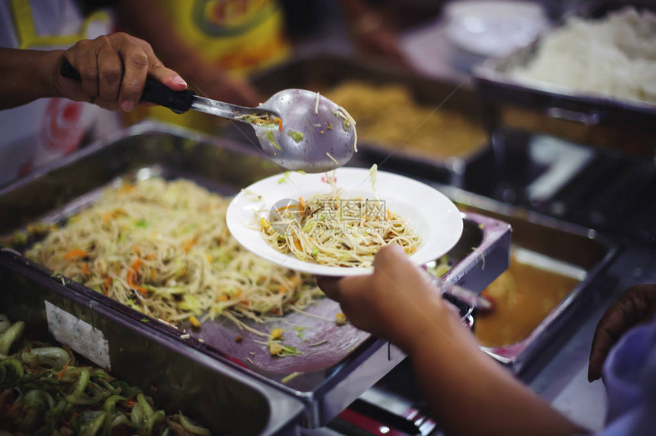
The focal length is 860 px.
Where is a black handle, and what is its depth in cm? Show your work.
Position in the image: (149, 92)
Endpoints: (59, 69), (191, 103)
Span in the image = sqrt((191 - 59)**2 + (103 - 69)**2) = 136 px
True span ~ 12.9 cm
Depth = focal length * true span / span in the image = 860 * 12.9 / 136 = 81.6 cm
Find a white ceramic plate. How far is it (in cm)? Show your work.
Position in the image: (354, 184)
Endpoints: (228, 211), (459, 213)
Span in the image = sqrt((459 - 228)**2 + (213 - 211)**2) = 231 px
True span ~ 22.2 cm
Depth = focal length * true span / span in the image = 860 * 22.2 / 231 = 82.6 cm
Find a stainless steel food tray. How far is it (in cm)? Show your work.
Position in the image: (383, 74)
Endpoints: (257, 74), (488, 147)
Span in the image = sqrt((488 - 257)**2 + (147 - 74)**2) = 242 px
True span ~ 43.5 cm
Depth = focal length * true span / span in the image = 860 * 43.5 / 242 = 154.6 cm
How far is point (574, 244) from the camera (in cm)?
105.8
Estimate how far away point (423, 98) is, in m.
1.569
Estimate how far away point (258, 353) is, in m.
0.838
